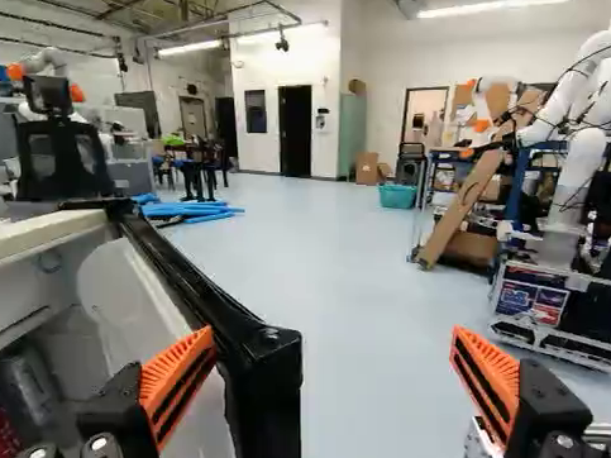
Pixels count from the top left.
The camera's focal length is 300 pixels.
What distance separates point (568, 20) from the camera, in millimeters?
5225 millimeters

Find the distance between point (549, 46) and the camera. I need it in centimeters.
546.1 centimeters

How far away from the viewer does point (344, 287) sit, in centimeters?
199.0 centimeters

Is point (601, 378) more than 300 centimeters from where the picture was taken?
no

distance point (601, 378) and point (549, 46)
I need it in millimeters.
6663 millimeters

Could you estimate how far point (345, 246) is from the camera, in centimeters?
281.0 centimeters

